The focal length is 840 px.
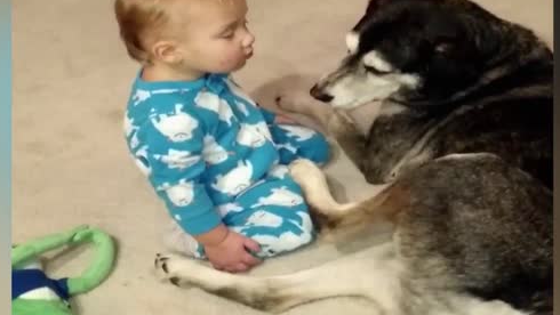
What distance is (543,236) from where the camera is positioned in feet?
3.30

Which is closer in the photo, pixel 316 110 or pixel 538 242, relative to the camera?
pixel 538 242

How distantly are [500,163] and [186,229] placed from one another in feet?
1.36

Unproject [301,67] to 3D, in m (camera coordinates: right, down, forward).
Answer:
(0.03, -0.13, 1.24)

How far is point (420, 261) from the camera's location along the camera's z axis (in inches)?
40.4

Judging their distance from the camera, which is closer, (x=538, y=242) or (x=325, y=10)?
(x=538, y=242)

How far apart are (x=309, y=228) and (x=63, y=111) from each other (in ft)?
1.46

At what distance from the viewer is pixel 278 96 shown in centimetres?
122

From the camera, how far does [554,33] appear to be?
1.06 m

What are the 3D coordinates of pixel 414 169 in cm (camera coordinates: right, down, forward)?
(18, 2, 110)

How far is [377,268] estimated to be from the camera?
105 cm

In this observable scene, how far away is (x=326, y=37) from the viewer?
4.11 feet

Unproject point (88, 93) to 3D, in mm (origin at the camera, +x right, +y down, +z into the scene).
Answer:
(-297, -100, 1298)

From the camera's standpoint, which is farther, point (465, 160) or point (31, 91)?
point (31, 91)

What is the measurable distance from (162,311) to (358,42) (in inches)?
17.8

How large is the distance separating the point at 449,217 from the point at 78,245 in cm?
53

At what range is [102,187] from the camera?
1229mm

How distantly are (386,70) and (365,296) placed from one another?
0.31 meters

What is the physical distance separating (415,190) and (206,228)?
0.91ft

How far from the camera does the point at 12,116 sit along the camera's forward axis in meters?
1.23

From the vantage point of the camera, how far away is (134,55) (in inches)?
44.7
